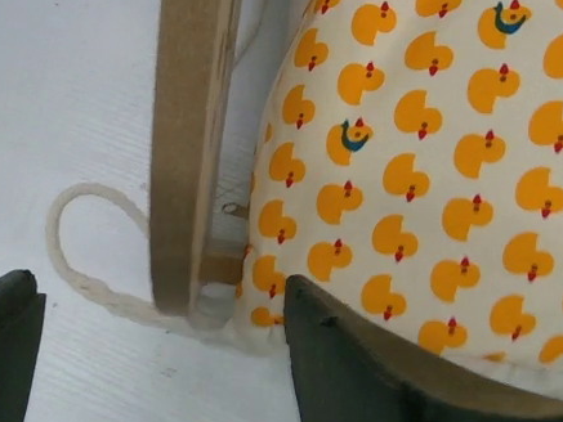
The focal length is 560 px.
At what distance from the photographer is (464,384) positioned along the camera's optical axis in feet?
0.27

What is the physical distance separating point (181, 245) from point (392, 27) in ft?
0.39

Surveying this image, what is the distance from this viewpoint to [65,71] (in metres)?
0.35

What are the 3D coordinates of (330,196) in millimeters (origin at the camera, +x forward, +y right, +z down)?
(210, 17, -5)

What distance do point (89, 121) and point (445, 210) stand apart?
0.24 metres

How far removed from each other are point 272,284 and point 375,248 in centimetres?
4.1

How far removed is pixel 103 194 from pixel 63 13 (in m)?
0.13

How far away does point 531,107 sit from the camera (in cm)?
20.4

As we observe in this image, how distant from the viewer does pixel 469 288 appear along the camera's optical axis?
0.21 m

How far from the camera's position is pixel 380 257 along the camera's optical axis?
0.695 ft

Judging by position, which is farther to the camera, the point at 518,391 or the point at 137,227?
the point at 137,227

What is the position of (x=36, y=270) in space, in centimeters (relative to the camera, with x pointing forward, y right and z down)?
(34.5, -16.1, 3.9)

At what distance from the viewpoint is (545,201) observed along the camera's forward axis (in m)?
0.21

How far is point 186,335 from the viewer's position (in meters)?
0.35

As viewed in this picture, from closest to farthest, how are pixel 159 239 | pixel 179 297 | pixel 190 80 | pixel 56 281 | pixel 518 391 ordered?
pixel 518 391 < pixel 190 80 < pixel 159 239 < pixel 179 297 < pixel 56 281

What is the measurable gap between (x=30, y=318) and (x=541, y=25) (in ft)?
0.61

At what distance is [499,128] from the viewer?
8.05 inches

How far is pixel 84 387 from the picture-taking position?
1.129 feet

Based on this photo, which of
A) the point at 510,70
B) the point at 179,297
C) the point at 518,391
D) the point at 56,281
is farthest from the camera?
the point at 56,281

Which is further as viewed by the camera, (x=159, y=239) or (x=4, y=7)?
(x=4, y=7)

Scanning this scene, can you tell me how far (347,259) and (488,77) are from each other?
78 millimetres

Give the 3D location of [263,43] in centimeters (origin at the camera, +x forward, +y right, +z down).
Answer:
(37.0, -1.3, -11.0)
